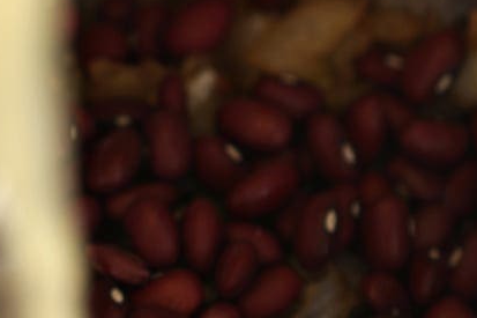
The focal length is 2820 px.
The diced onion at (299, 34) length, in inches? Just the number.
0.7
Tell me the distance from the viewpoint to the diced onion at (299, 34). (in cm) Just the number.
41.0
